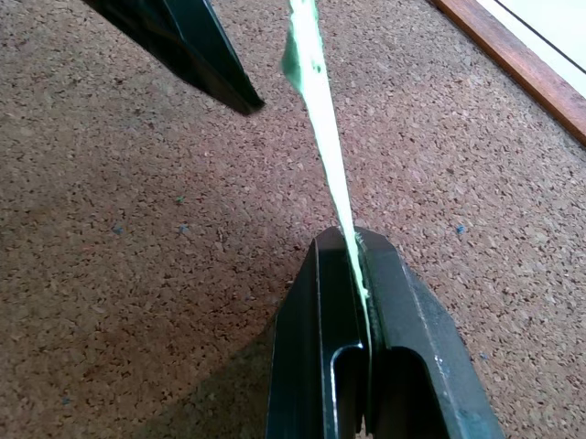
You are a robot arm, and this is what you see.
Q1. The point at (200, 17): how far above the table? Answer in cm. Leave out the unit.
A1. 4.2

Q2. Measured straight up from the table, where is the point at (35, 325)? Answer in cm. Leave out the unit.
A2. 0.0

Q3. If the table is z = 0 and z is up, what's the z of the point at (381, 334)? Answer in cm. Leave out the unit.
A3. 3.8

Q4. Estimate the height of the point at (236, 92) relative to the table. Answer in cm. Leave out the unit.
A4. 3.3

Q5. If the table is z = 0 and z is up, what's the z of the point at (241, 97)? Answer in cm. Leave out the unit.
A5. 3.2

